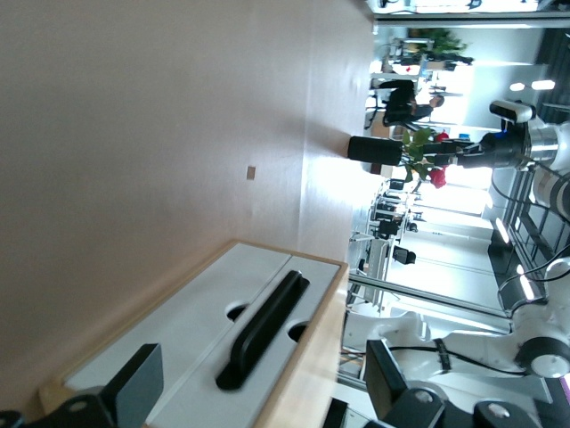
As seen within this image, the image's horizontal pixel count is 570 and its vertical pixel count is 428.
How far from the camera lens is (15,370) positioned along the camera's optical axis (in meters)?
0.293

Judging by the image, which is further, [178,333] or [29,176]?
[178,333]

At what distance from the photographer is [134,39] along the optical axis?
0.345m

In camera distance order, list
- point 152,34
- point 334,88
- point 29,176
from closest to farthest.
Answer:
point 29,176 → point 152,34 → point 334,88

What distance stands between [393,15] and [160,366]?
1512 mm

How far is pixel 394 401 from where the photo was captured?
4.39 inches

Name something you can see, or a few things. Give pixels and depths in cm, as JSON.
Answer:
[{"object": "shut top drawer", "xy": [191, 342], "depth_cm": 37.2}]

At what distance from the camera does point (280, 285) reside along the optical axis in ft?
1.395

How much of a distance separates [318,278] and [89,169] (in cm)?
31.3

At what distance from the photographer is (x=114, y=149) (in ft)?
1.137

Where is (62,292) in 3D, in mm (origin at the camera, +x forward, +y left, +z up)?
(320, 211, -70)

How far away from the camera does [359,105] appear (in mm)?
1427

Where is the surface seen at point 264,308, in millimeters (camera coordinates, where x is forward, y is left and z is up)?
(391, 26, -102)

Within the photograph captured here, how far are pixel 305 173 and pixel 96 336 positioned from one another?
664mm

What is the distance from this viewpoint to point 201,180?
49.3cm

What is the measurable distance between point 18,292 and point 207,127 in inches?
11.71

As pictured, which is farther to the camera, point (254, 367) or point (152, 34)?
point (152, 34)

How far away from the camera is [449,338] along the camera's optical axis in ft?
3.171
